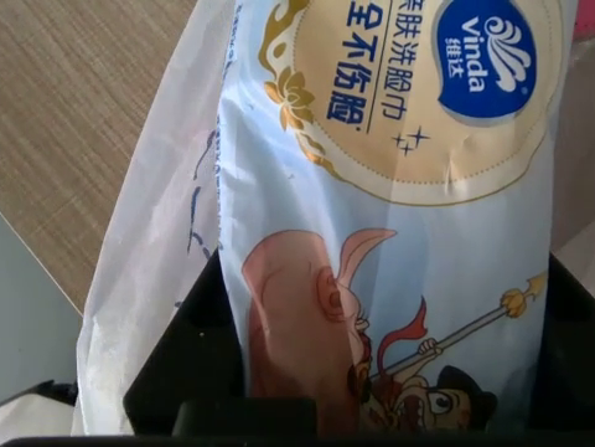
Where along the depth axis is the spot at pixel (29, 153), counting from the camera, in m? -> 0.198 meters.
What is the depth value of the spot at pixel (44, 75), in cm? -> 20.5 centimeters or so.
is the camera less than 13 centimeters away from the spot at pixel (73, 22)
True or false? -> false
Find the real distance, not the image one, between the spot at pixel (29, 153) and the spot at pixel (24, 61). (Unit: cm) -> 4.7 centimeters
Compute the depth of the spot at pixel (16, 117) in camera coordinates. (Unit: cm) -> That's 20.1 centimeters.
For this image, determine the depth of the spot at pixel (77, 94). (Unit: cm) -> The depth is 20.1 centimeters.
